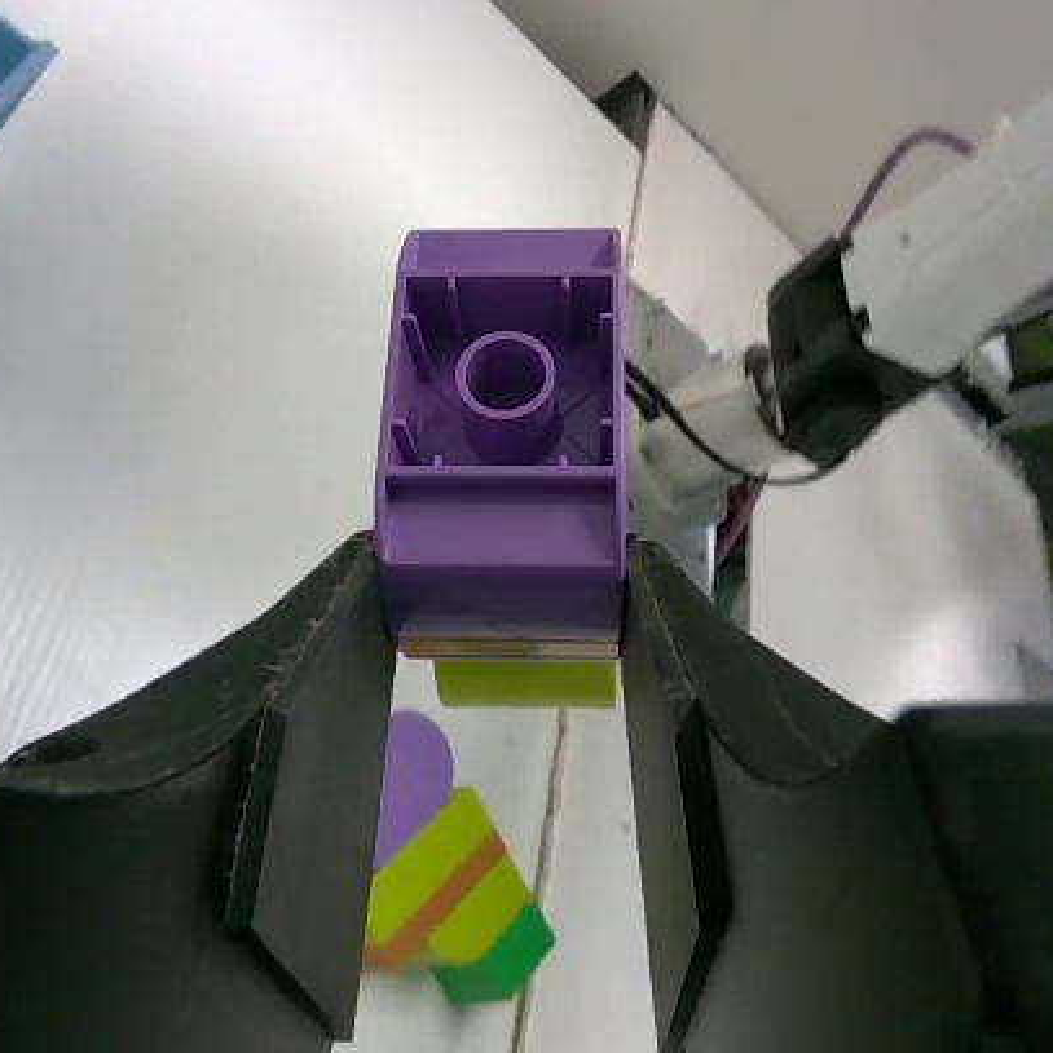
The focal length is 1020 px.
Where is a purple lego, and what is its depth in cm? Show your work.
Position in the image: (500, 464)
Edges: (500, 231), (500, 655)
Size in the image = 655 - 231 = 424 px
Real size: about 6.0 cm
Distance from the camera = focal length * real size / size in the image = 1020 * 6.0 / 424 = 14.4 cm
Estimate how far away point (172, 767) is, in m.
0.068
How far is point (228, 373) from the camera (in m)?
0.397
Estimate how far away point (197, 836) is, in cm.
6.4
